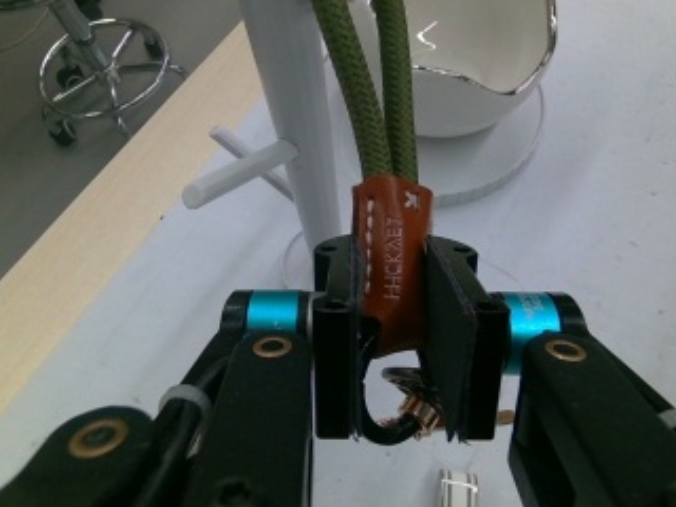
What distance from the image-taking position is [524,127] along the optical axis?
0.306m

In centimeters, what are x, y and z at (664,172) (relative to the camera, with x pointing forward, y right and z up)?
(30.0, 21.8, 5.4)

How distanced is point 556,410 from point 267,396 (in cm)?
3.8

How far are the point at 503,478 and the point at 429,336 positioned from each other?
0.567 feet

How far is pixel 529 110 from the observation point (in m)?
0.312

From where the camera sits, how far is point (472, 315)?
0.254 feet

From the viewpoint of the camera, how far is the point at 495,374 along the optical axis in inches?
3.08

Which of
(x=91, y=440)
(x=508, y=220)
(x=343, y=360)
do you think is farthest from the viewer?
(x=508, y=220)

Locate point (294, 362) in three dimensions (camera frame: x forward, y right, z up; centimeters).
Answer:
(6.8, -0.6, -1.6)

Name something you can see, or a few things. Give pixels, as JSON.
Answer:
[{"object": "olive-green cord keychain", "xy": [393, 265]}]

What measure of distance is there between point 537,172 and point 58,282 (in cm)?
33.6

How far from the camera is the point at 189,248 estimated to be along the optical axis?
301mm

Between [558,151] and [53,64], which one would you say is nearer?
[558,151]

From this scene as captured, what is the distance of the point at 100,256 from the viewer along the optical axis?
12.74 inches

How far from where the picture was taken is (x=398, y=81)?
11.2 cm

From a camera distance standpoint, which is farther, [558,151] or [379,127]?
[558,151]

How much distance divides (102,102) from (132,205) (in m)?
0.996

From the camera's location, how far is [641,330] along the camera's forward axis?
10.15 inches
